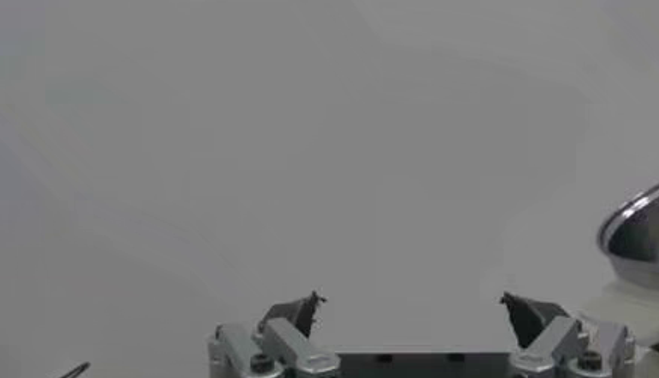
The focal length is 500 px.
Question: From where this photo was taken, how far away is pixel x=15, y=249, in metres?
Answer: 0.766 m

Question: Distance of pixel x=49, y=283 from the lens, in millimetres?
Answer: 763 mm

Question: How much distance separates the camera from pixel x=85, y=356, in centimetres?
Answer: 76.5 cm

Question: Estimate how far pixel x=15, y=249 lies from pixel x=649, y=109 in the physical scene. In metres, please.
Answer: 0.911 m

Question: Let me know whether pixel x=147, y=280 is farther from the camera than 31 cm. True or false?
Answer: True

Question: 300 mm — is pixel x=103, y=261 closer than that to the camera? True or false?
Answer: False

